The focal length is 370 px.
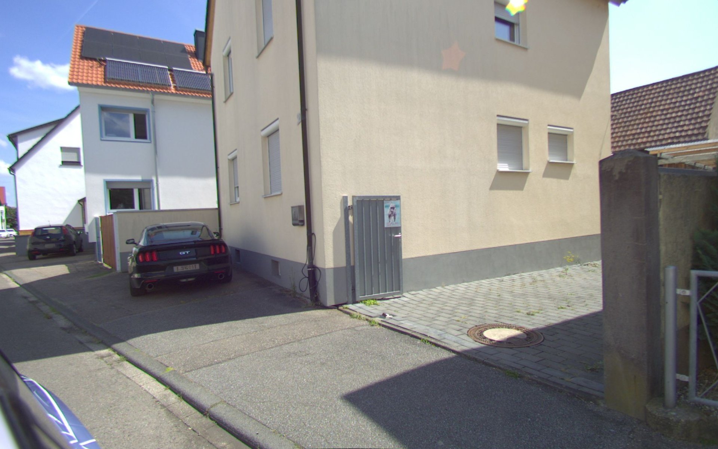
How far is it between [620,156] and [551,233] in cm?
637

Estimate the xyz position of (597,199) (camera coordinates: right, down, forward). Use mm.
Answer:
(6210, -578, 9487)

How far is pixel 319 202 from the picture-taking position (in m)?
5.56

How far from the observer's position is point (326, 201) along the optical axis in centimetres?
553

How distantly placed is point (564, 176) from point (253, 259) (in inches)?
298

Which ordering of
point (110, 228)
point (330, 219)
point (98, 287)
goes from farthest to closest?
point (110, 228), point (98, 287), point (330, 219)

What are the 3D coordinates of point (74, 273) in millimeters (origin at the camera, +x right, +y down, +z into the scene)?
(-8252, 1443, 11019)

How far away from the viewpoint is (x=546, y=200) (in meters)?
8.33

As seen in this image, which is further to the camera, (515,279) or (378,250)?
(515,279)

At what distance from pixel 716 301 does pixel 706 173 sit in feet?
47.0

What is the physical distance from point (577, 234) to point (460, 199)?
4.10 metres

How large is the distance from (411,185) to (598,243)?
20.5 feet

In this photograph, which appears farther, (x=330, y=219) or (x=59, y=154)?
(x=59, y=154)

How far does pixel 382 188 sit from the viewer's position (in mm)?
6039

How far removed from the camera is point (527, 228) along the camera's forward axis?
800 cm

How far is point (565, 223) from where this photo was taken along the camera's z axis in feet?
28.8

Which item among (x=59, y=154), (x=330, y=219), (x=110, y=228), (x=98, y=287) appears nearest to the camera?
(x=330, y=219)

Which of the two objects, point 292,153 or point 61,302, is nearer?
point 292,153

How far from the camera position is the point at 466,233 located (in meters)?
7.03

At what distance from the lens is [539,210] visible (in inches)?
324

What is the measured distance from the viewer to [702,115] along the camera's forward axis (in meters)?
15.6

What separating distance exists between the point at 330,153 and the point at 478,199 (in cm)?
325

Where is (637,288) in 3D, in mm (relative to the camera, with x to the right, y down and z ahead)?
(4568, 1024, 6008)
